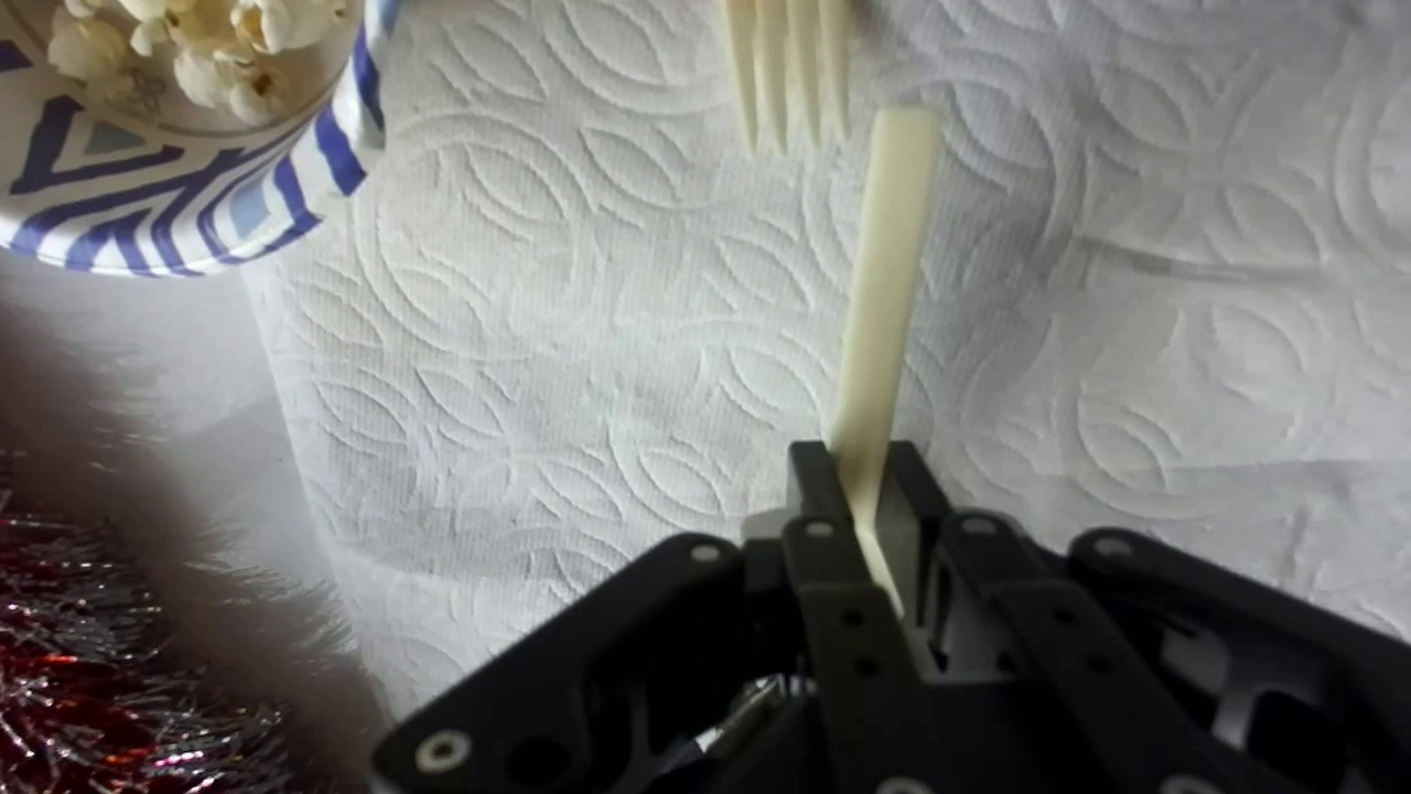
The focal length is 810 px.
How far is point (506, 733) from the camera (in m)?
0.09
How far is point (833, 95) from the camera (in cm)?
16.8
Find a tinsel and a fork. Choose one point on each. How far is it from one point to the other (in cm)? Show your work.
Tinsel: pixel (119, 723), depth ~ 22.8 cm
Fork: pixel (756, 34), depth ~ 16.4 cm
Difference in the image plane ~ 24.1 cm
Depth difference = 22.8 - 16.4 = 6.4 cm
Total distance = sqrt(difference in the image plane**2 + depth difference**2) = sqrt(24.1**2 + 6.4**2) = 24.9 cm
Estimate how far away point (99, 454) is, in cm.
22.7
